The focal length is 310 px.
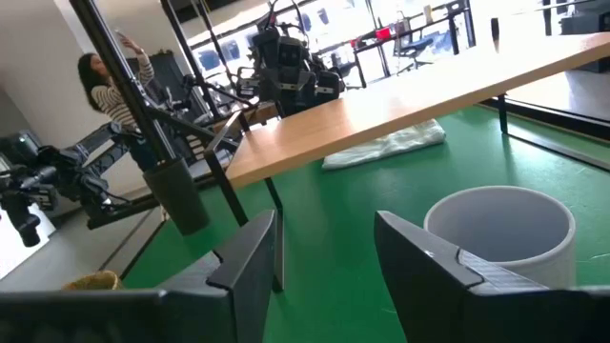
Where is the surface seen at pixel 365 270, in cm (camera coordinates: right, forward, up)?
(6.8, 34.3, -10.8)

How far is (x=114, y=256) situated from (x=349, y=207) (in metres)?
0.492

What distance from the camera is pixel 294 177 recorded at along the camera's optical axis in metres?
0.669

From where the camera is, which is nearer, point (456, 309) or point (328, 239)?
point (456, 309)

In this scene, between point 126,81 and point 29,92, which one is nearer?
point 126,81

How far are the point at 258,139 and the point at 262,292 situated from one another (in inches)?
13.64

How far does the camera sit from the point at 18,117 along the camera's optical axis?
275.3 cm

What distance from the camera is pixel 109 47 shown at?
0.667 meters

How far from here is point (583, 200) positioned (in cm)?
32.7

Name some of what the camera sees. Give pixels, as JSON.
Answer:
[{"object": "pale mug", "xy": [500, 233]}]

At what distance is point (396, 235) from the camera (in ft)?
0.293

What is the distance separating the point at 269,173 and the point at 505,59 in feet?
0.958

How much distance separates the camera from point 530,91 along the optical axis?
60.9cm

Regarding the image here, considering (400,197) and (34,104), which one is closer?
(400,197)

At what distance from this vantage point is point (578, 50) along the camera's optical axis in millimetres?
288

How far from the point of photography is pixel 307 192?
1.890ft

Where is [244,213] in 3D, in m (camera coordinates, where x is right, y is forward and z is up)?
(-0.061, 0.315, -0.042)

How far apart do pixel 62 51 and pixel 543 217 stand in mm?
3494
